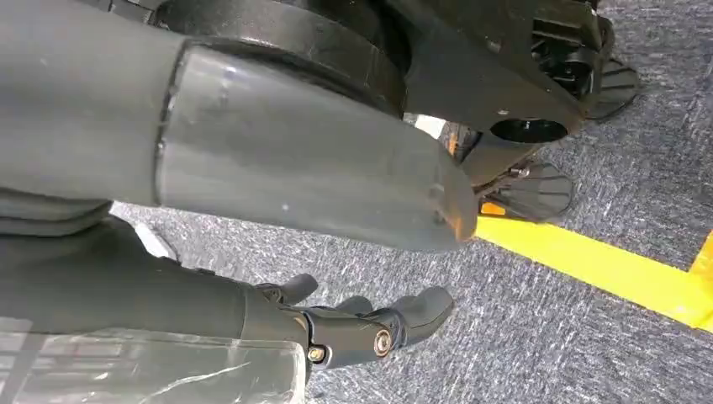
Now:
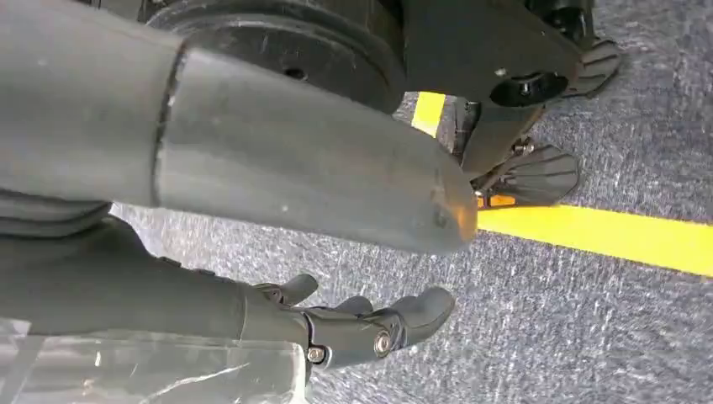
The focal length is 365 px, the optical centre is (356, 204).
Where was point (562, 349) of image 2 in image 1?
[521, 360]
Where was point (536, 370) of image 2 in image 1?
[492, 374]
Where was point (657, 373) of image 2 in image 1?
[601, 396]
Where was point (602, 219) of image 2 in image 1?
[584, 245]
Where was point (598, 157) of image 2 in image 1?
[593, 184]
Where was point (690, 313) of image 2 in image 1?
[644, 348]
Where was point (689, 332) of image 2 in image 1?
[639, 364]
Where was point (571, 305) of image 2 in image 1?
[537, 320]
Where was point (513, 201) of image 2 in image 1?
[503, 212]
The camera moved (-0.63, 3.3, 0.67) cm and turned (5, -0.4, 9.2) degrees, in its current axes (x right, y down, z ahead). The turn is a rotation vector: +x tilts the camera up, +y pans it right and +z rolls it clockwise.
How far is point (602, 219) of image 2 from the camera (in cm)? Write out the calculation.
Match in image 1: (584, 245)
Lens distortion: small
Without the rotation = (584, 245) rotated by (-5, 0.4, -9.2) degrees = (596, 240)
Disparity in y = 240 - 219 = 21 px
Pixels from centre = 240 - 204 = 36 px
Depth = (focal length * move down - pixels from centre * move ahead) / disparity = (365 * 3.3 - 36 * 0.67) / 21 = (1204.5 - 24.12) / 21 = 1180.38 / 21 = 56.2 cm
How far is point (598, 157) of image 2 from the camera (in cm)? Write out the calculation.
Match in image 1: (593, 184)
Lens distortion: small
Without the rotation = (593, 184) rotated by (-5, 0.4, -9.2) degrees = (592, 178)
Disparity in y = 178 - 157 = 21 px
Pixels from centre = 178 - 204 = -26 px
Depth = (focal length * move down - pixels from centre * move ahead) / disparity = (365 * 3.3 - (-26) * 0.67) / 21 = (1204.5 - (-17.42)) / 21 = 1221.92 / 21 = 58.2 cm
